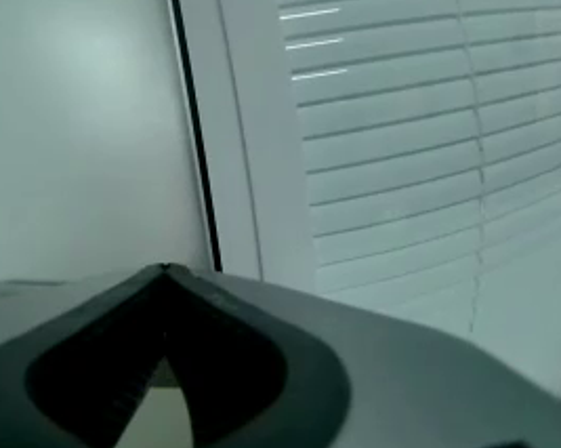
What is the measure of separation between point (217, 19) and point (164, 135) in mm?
86

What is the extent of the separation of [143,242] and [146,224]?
15 millimetres

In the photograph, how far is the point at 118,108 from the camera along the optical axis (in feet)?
0.609

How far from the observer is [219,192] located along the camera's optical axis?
184 mm

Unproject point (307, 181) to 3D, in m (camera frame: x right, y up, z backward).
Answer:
(0.018, 0.026, -0.212)

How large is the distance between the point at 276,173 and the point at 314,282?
0.081m

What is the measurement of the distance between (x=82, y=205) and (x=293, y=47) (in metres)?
0.185

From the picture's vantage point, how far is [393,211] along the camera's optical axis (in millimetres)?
244

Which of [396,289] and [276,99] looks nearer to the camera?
[276,99]

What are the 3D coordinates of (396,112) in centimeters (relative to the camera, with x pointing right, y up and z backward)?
(8.4, 7.2, -22.0)

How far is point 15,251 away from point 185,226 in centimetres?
14.6

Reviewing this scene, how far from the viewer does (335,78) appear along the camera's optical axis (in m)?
0.200

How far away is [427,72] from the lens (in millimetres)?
217

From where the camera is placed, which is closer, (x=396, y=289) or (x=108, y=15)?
(x=108, y=15)

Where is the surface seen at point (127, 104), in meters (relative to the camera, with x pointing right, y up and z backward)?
(-0.102, 0.077, -0.186)

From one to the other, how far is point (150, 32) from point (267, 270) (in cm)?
17.4

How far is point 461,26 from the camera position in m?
0.213

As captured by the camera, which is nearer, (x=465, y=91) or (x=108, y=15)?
(x=108, y=15)

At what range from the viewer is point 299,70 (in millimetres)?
188

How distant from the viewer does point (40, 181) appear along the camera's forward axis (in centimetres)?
19.2

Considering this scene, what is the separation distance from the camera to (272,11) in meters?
0.160
